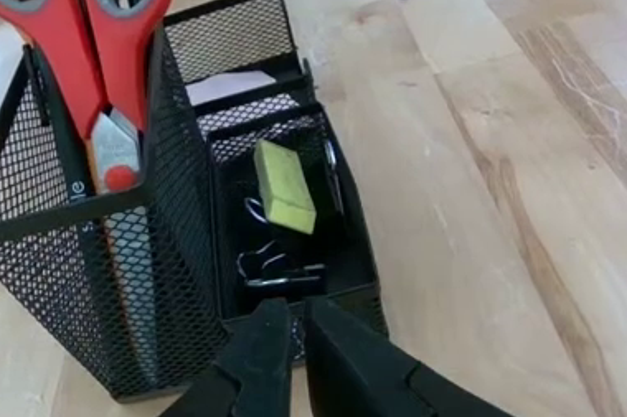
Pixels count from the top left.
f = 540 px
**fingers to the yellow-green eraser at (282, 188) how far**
~106 millimeters

